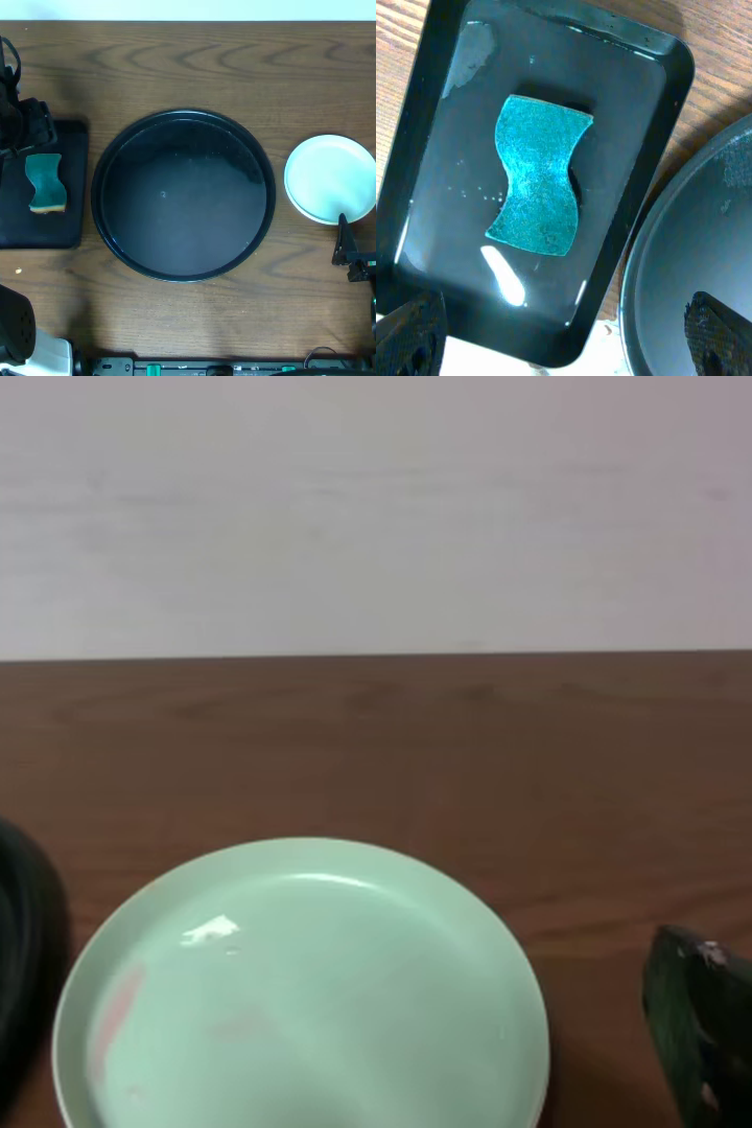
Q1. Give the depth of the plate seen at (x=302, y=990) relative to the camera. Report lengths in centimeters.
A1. 29.3

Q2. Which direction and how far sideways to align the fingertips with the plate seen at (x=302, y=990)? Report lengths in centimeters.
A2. 0.7 to the right

